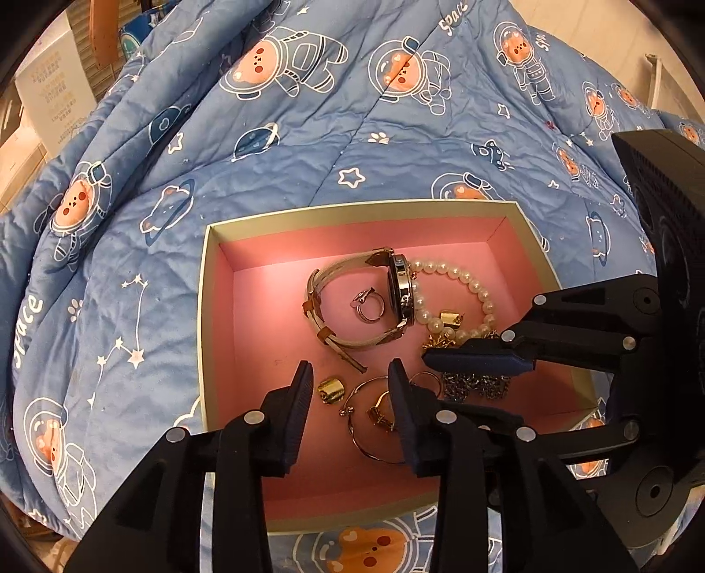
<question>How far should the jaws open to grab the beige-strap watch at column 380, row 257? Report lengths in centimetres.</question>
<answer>6.3 cm.</answer>
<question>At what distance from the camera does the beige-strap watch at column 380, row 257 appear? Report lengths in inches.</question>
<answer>6.1 in.</answer>
